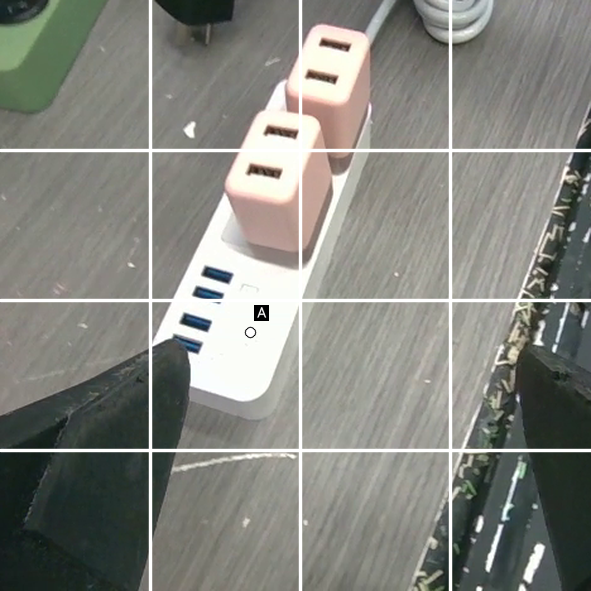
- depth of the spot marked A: 21.1 centimetres.
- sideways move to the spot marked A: Left 4.0 centimetres.
